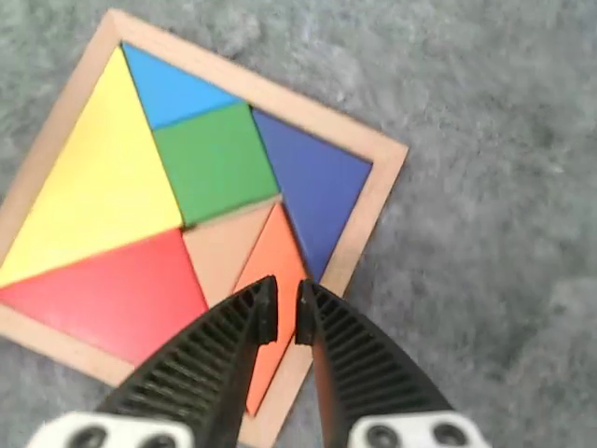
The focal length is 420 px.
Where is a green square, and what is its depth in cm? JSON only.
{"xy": [212, 153], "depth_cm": 15.2}
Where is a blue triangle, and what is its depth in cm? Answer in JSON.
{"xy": [173, 95], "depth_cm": 15.3}
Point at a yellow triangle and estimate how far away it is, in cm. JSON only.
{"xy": [106, 196], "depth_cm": 15.1}
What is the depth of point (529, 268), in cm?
16.2
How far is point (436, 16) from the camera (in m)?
0.165
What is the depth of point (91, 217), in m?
0.151
